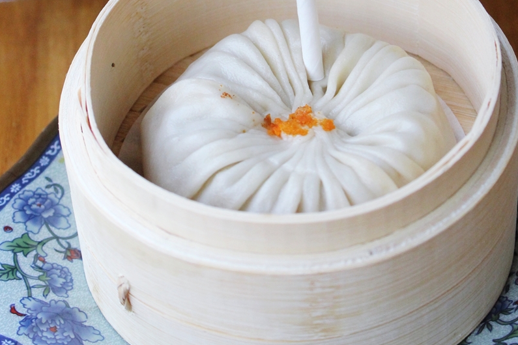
Can you estimate how far the bamboo steamer rim seen at (281,224) is from the orange crab roe filling seen at (296,123)?

3.0 inches

Can you estimate how far the spot at pixel (156,41) is from the large soup dumpling seen at (294,122)?

3.2 inches

Can you estimate how far the spot at pixel (247,2) is from the spot at pixel (189,23)?

1.0 inches

Which is nearest the camera out of the bamboo steamer rim seen at (281,224) and the large soup dumpling seen at (294,122)?

the bamboo steamer rim

Work out how far the spot at pixel (156,41) is from the camera's viewpoint.

20.2 inches

what is distance of the orange crab roe filling seen at (296,123) to the camera

18.1 inches

Range to the spot at pixel (189,23)?

20.7 inches

Which is closer to the camera if you compare the spot at pixel (297,319) and the spot at pixel (247,2)?

the spot at pixel (297,319)

